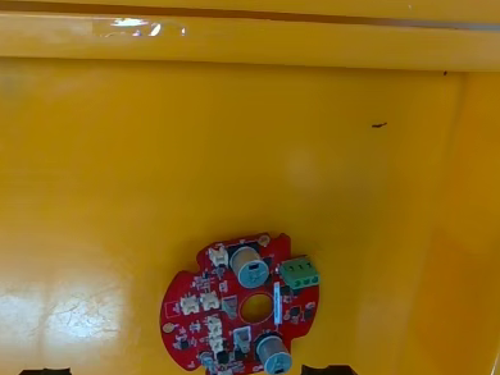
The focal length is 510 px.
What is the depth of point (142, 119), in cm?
24.3
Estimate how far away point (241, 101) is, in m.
0.244
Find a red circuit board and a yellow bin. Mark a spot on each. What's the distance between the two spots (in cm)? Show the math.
Red circuit board: at (192, 316), depth ≈ 26.4 cm
Yellow bin: at (103, 26), depth ≈ 18.0 cm
Difference in the image plane ≈ 13.6 cm
Depth difference = 26.4 - 18.0 = 8.4 cm
Distance = sqrt(difference in the image plane^2 + depth difference^2) = sqrt(13.6^2 + 8.4^2) = 16.0 cm
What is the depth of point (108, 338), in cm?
28.3
